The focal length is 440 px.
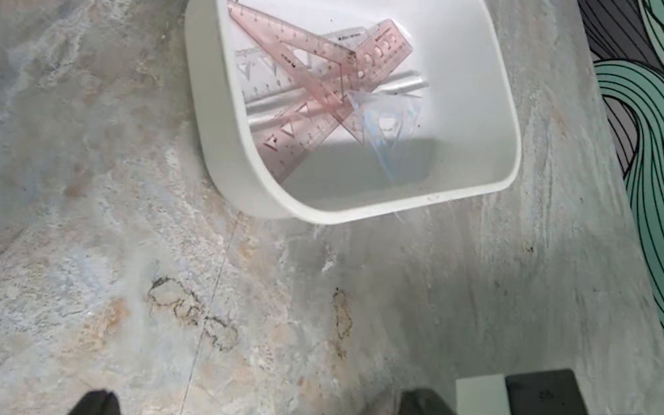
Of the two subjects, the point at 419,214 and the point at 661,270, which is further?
the point at 661,270

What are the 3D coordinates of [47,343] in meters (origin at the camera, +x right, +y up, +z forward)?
(-0.124, -0.056, 0.183)

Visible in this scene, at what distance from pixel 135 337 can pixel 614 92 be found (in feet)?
2.44

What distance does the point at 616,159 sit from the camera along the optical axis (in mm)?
656

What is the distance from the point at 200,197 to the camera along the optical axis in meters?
0.24

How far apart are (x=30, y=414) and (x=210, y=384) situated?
8.3 centimetres

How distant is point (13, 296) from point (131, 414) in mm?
74

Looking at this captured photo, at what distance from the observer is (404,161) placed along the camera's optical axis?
0.36 m

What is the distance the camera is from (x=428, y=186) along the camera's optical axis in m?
0.37

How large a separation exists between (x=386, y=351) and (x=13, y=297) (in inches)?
9.03

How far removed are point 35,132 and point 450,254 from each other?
31.1cm

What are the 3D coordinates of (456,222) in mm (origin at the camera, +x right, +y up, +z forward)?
(100, -10, 397)

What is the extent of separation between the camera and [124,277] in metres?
0.21

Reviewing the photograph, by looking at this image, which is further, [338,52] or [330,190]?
[338,52]

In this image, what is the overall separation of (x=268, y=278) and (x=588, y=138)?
0.51 m

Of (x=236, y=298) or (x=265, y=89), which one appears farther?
(x=265, y=89)

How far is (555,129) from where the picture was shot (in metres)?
0.56

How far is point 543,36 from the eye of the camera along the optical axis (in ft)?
1.90

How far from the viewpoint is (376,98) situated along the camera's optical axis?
1.141 feet

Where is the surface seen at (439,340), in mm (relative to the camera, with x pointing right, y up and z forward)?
(76, -91, 360)

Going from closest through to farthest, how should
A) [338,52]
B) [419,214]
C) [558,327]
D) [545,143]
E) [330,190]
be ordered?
[330,190] < [338,52] < [419,214] < [558,327] < [545,143]

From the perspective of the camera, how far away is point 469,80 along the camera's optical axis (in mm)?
367

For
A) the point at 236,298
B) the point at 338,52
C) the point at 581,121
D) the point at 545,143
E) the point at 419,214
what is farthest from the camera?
the point at 581,121
